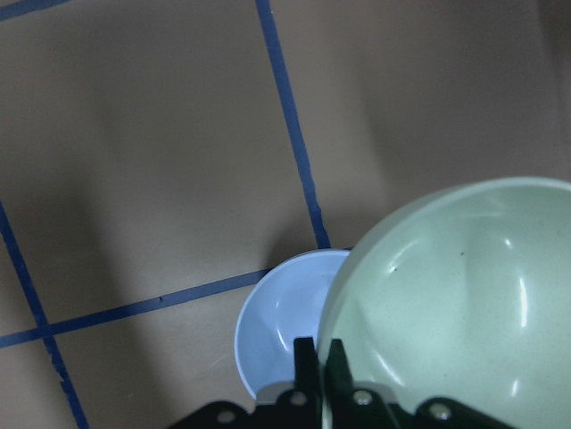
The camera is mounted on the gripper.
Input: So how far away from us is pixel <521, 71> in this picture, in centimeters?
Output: 30.1 centimeters.
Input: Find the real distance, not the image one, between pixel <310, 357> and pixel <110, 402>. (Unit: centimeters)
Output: 29.0 centimeters.
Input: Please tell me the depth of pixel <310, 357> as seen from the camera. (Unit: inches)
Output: 5.5 inches.
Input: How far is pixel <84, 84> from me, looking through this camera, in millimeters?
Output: 307 millimeters.
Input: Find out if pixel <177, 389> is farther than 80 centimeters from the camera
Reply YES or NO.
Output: NO.
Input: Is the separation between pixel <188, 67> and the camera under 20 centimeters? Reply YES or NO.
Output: NO.
